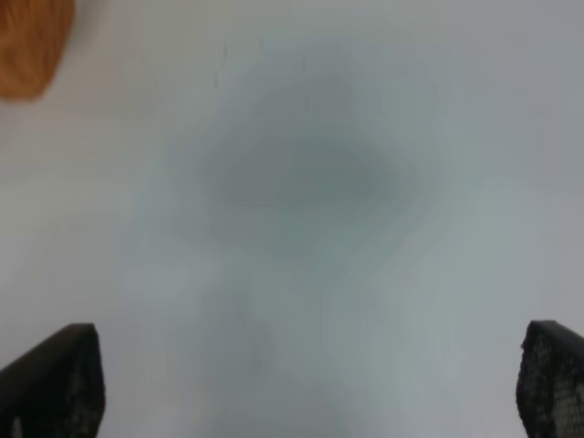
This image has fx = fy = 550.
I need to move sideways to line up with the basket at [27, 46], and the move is 182 millimetres to the left.
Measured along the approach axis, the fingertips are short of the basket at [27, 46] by 321 millimetres.
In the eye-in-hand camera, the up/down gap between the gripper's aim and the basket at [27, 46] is 33 millimetres up.
